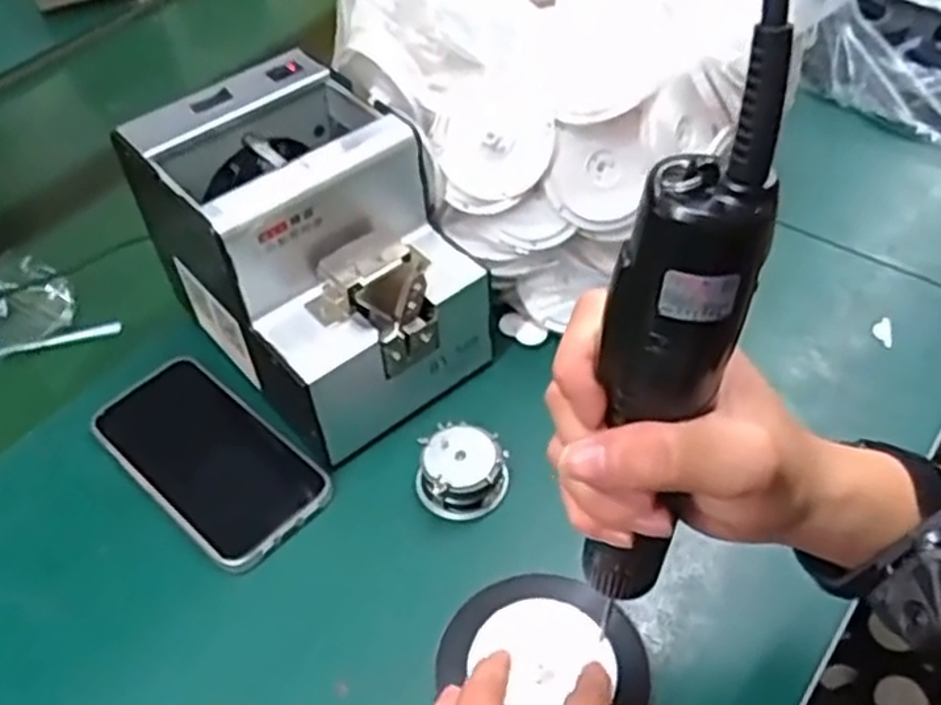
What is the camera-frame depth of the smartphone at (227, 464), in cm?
50.8
